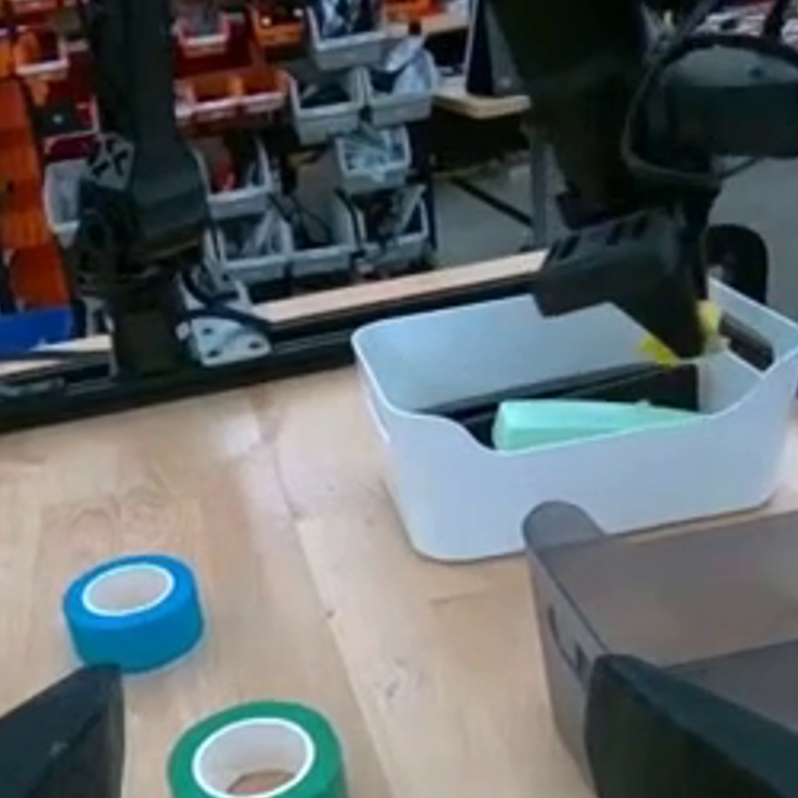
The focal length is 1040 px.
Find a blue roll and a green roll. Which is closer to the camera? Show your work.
Blue roll: pixel (132, 598), depth: about 47.6 cm
Green roll: pixel (260, 783), depth: about 35.6 cm
Comparison: 35.6 < 47.6
Closer to the camera: green roll
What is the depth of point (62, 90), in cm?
232.5
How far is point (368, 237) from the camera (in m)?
2.328
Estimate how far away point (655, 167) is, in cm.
43.2
